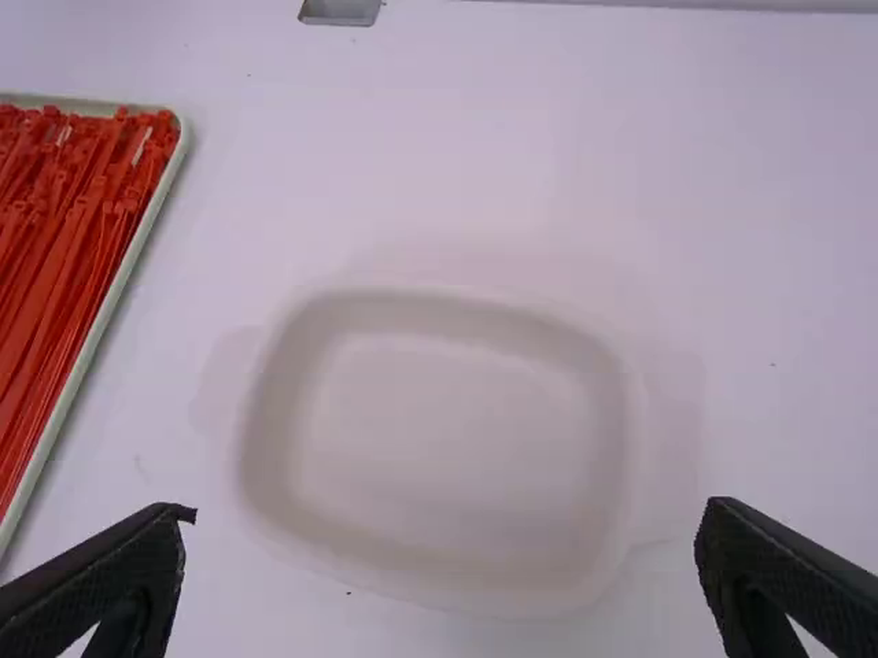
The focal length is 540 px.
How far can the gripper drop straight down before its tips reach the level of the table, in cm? 18.6 cm.
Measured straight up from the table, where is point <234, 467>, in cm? 4.1 cm.
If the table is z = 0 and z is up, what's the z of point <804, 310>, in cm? 0.0 cm.
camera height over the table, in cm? 28.6 cm.
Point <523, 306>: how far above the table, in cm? 3.8 cm.
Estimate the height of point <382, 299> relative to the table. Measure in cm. 3.1 cm.
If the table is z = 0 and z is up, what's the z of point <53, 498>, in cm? 0.0 cm.
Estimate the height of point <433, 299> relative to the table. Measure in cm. 3.4 cm.
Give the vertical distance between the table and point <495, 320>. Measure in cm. 2.5 cm.
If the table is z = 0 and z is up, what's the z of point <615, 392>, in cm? 3.1 cm.
